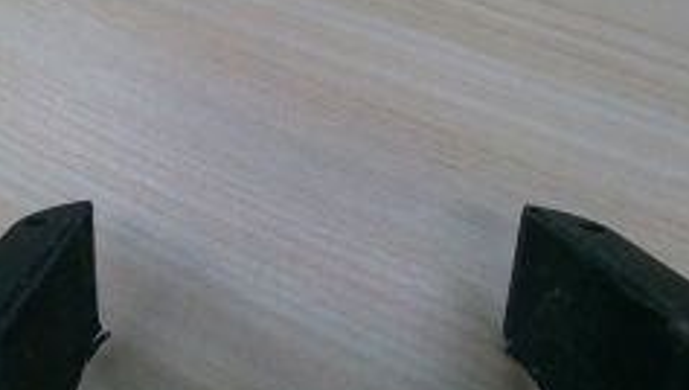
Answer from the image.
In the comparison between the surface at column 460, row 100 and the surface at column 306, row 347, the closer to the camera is the surface at column 306, row 347.
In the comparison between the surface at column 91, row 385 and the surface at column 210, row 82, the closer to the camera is the surface at column 91, row 385.
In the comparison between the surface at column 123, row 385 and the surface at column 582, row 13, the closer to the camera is the surface at column 123, row 385.
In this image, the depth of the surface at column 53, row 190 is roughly 11.6 cm.
